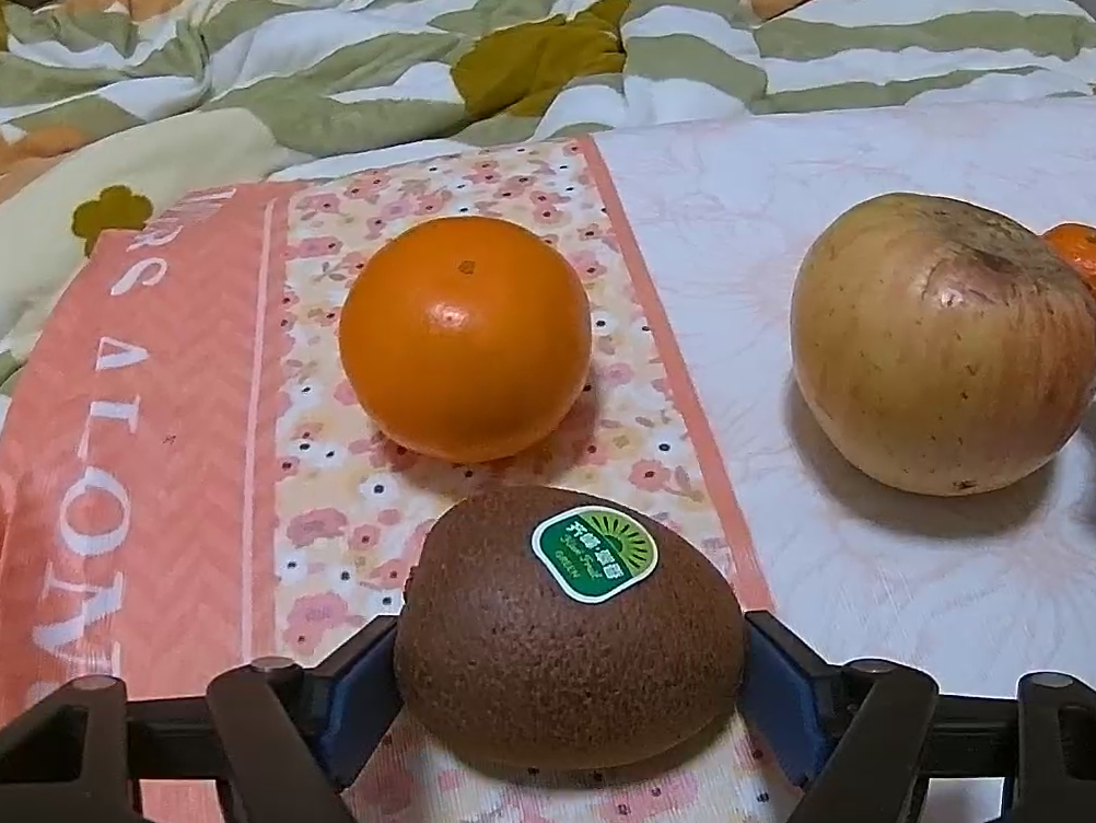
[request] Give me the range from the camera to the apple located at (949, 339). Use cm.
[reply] It's roughly 14.2 cm from the lens.
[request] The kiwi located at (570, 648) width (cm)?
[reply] That'd be about 5.8 cm.
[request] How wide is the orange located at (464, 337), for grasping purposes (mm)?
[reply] 56 mm wide.
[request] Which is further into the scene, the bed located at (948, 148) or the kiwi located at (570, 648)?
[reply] Looks like the bed.
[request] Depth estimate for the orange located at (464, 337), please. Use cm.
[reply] It's 16.9 cm away.
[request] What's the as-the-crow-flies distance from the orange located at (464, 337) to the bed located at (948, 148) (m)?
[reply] About 0.214 m.
